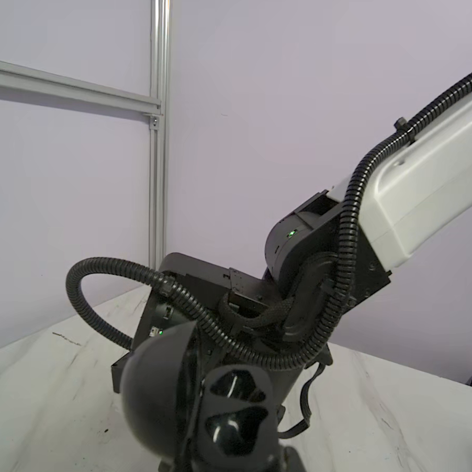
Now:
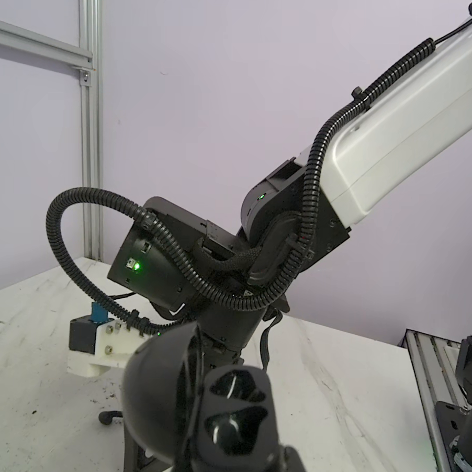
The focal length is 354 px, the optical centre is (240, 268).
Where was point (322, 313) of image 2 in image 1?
[381, 346]
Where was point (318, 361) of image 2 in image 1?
[377, 396]
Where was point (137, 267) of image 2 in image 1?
moved
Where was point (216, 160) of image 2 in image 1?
[273, 192]
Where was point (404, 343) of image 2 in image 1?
out of view
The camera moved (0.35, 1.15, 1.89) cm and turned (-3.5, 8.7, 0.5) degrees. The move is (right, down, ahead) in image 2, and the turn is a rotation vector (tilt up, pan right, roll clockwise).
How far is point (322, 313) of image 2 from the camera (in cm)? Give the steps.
Same point in image 1: (381, 346)
Lens distortion: small
Corrected for the turn = (381, 346) rotated by (3.5, -8.7, -0.5) degrees = (321, 320)
Parallax in y = 320 - 313 = 7 px, too small to triangulate
Estimated depth ≈ 75.2 cm
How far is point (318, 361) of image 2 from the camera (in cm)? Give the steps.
Same point in image 1: (377, 396)
Lens distortion: small, but non-square pixels can throw off triangulation
Estimated depth ≈ 56.8 cm
